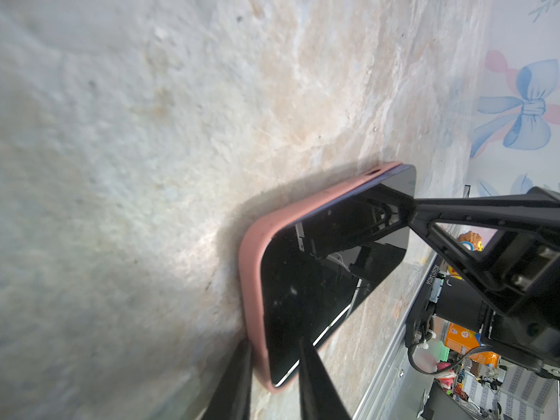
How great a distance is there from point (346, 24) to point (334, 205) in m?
0.078

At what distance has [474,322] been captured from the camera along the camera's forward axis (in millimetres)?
326

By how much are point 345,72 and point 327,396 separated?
123mm

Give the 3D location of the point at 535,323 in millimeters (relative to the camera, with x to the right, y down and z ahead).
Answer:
(147, 61, 137)

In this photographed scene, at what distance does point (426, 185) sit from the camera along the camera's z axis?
10.51 inches

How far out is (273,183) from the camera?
0.301 feet

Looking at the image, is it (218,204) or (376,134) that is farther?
(376,134)

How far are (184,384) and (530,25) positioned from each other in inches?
25.81

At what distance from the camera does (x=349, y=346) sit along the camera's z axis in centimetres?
18.1

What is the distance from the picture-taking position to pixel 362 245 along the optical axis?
0.129 meters

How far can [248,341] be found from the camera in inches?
3.51

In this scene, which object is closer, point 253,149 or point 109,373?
point 109,373

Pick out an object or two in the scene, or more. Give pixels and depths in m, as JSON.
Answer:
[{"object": "pink case", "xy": [254, 261], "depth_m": 0.077}]

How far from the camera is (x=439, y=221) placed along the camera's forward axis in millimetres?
162

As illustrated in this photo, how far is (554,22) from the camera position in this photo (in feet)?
1.289

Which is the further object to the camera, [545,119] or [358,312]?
[545,119]

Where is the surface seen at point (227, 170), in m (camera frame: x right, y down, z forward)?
(-0.017, -0.012, 0.076)

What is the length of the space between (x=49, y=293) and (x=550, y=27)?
66.6cm
